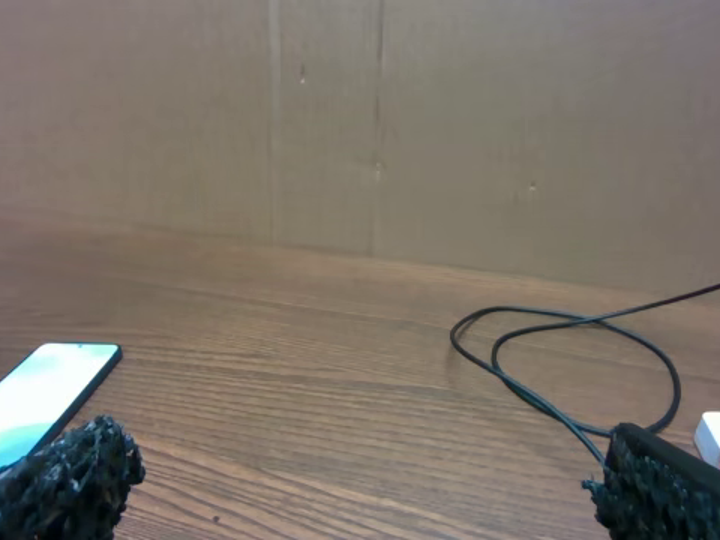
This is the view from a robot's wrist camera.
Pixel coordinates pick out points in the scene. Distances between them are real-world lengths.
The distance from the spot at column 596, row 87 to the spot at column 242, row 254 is 47 cm.
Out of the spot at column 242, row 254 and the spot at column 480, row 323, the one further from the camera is the spot at column 242, row 254.
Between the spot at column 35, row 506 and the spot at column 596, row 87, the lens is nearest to the spot at column 35, row 506.
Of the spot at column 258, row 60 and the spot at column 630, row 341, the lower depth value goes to the spot at column 630, row 341.
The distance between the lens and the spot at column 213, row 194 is 70 cm.
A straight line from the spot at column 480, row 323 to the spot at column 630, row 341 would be 15 cm long.
